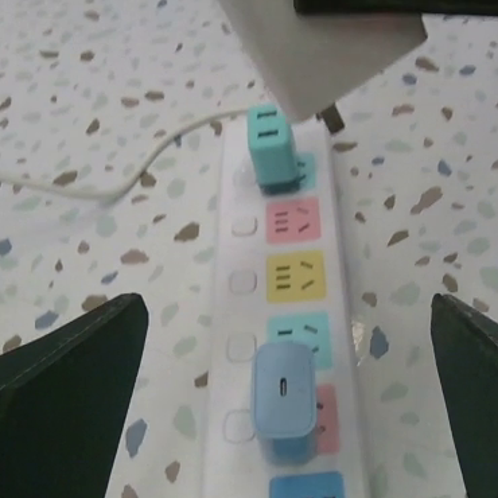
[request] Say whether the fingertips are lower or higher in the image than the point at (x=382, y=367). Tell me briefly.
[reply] In the image, the fingertips appear higher than the point at (x=382, y=367).
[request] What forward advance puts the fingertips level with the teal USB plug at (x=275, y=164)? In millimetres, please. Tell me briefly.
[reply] Still 162 mm.
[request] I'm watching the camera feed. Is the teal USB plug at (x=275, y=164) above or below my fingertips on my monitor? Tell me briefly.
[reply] The teal USB plug at (x=275, y=164) appears above the fingertips in the image.
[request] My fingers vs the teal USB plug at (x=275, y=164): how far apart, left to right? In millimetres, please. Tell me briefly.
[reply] About 16 mm to the left, I think.
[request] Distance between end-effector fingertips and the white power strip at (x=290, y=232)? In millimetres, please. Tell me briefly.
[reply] About 182 mm straight-line.
